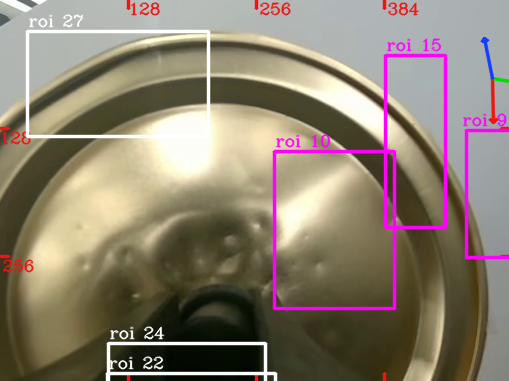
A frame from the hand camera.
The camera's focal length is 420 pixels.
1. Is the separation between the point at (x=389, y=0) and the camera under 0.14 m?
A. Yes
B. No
B
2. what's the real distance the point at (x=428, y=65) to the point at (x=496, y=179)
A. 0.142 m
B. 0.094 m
B
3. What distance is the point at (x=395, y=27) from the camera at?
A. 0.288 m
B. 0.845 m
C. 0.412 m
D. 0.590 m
A
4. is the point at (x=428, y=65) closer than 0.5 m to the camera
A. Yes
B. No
A
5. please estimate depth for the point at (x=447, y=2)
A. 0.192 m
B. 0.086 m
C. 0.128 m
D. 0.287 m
D
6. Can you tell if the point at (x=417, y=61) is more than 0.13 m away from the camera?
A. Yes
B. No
A
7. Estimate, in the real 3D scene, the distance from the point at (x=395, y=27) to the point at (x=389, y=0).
0.020 m
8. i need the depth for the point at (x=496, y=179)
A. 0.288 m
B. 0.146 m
A
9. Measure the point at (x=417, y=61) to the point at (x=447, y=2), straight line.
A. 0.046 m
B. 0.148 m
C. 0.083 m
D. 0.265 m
A
